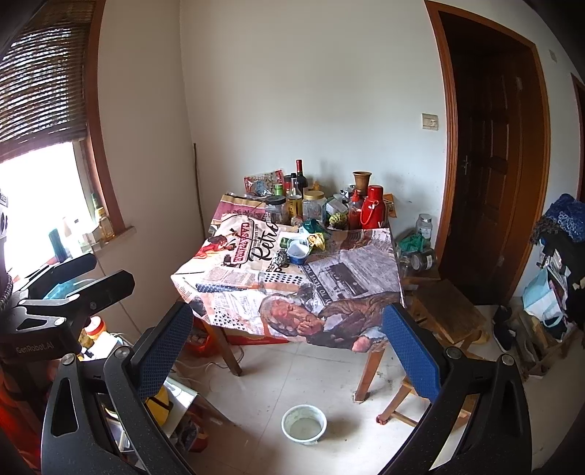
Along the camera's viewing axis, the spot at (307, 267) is 72.6 centimeters out.
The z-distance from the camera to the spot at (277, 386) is 101.3 centimeters.
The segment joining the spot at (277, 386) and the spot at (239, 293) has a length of 71.2 centimeters.
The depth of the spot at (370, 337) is 57.9 centimeters.
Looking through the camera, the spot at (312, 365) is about 111.4 centimeters away.
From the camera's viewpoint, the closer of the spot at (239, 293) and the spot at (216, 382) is the spot at (239, 293).
